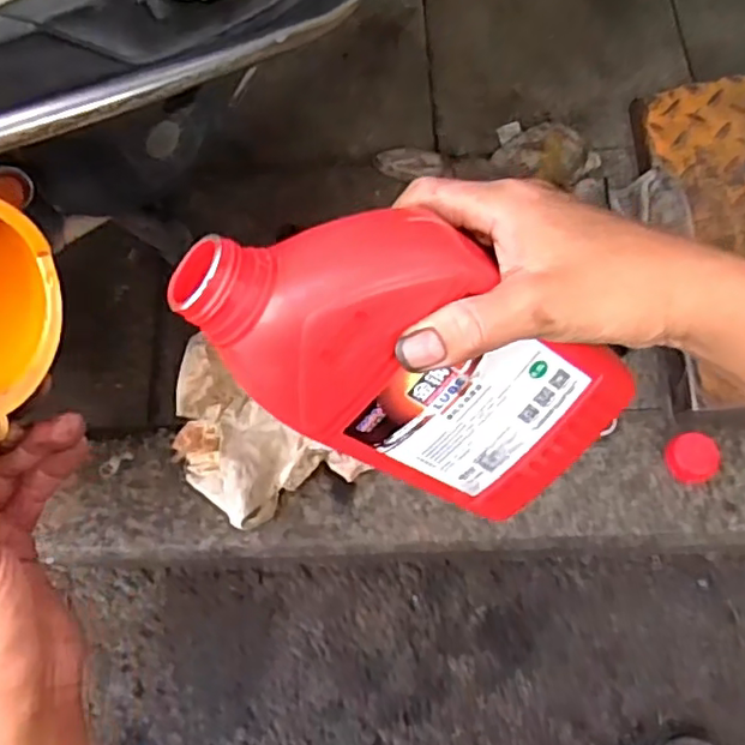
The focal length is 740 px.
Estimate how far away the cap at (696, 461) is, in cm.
67.3
